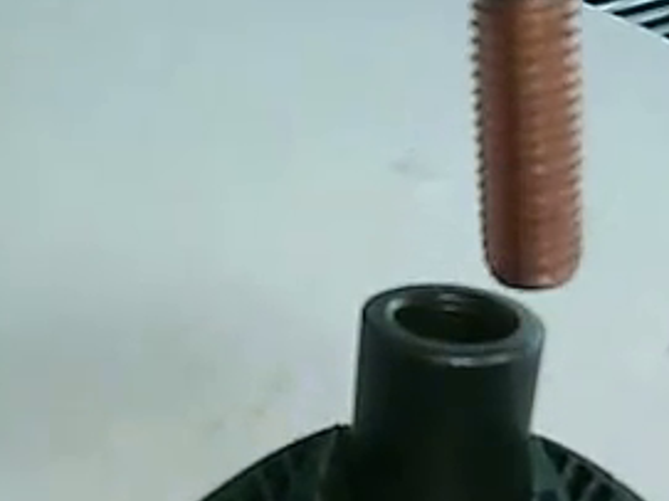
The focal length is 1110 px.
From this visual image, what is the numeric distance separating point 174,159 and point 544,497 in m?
0.335

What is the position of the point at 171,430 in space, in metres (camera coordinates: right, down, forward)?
(-0.044, 0.049, 0.309)

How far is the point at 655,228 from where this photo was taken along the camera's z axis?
40.7 centimetres

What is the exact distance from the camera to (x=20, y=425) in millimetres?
311

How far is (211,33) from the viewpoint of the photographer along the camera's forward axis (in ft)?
1.777

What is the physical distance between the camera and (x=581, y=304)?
363 millimetres

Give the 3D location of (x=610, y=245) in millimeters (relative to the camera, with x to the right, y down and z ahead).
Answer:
(100, -2, 396)

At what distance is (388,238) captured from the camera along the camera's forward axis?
1.294 ft

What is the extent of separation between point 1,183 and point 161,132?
0.067 meters

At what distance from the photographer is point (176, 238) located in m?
0.390

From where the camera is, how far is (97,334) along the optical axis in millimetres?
344

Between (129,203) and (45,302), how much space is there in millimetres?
63

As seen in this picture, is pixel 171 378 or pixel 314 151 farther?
pixel 314 151

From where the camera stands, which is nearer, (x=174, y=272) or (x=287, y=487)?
(x=287, y=487)

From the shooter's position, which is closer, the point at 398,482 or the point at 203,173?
the point at 398,482

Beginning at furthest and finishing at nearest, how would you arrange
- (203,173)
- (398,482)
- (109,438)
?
(203,173), (109,438), (398,482)

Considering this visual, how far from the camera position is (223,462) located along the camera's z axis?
0.299 metres

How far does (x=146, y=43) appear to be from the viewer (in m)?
0.527

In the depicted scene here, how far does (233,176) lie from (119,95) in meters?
0.081

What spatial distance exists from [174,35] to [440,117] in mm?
139

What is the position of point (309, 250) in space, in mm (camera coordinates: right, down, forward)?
(-8, 0, 387)

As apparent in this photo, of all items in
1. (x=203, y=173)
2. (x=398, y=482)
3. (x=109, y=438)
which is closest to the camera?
(x=398, y=482)

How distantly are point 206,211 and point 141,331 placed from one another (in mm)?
73
